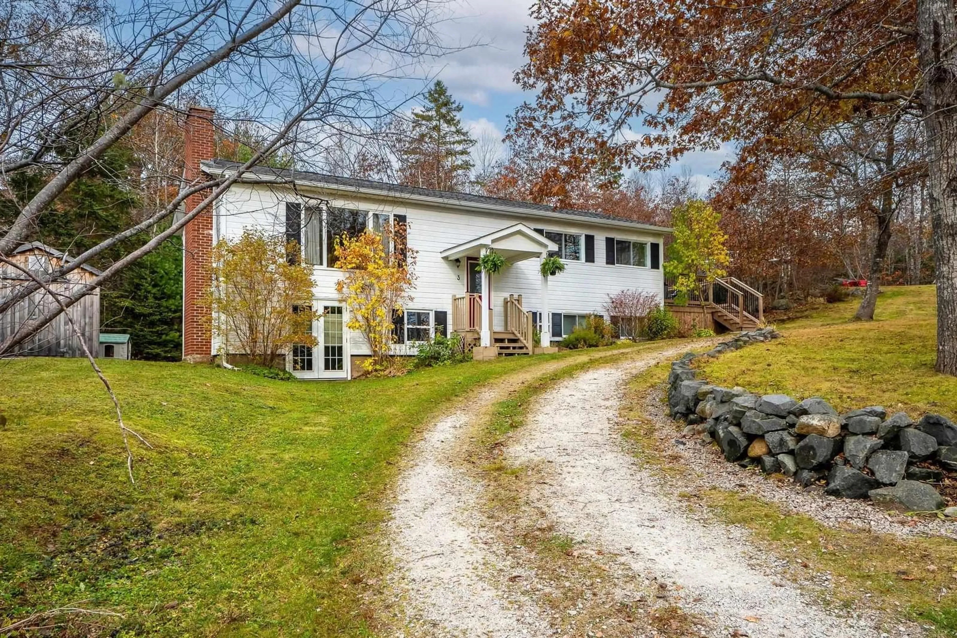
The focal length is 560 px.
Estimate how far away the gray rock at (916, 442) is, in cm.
523.4
